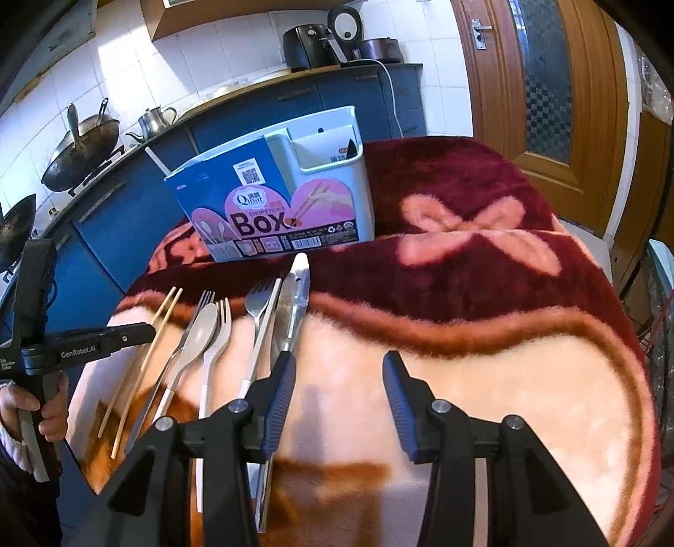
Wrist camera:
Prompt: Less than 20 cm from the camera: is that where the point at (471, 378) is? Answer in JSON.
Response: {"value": true}

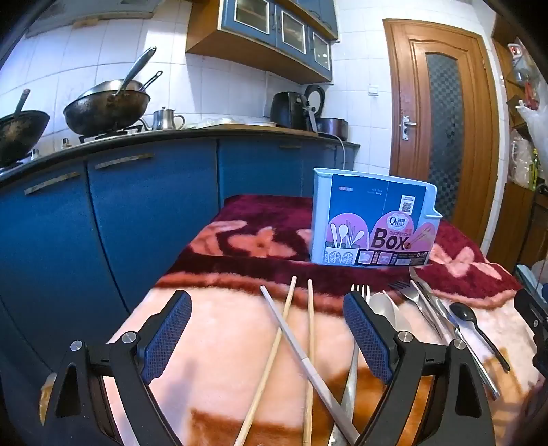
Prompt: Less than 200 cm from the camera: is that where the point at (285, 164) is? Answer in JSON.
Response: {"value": true}

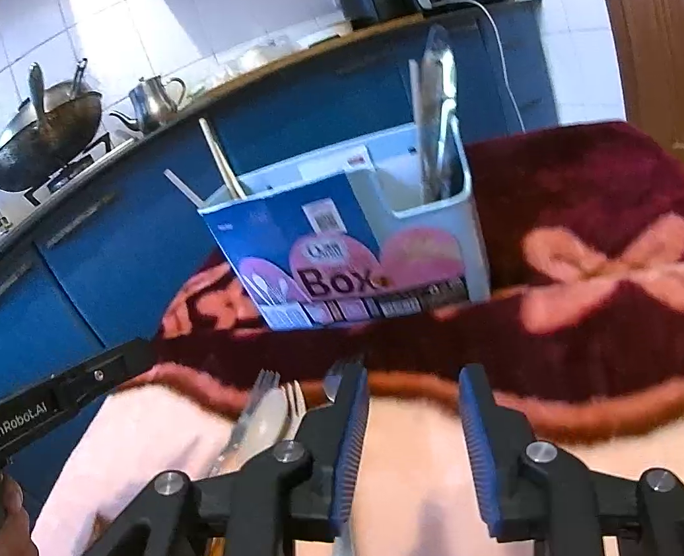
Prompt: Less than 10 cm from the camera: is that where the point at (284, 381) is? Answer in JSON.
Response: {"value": false}

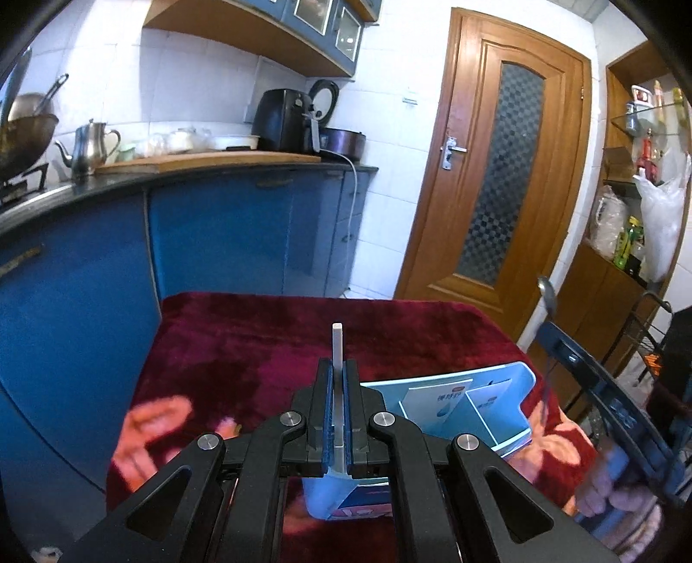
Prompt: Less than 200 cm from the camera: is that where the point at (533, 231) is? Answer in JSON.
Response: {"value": true}

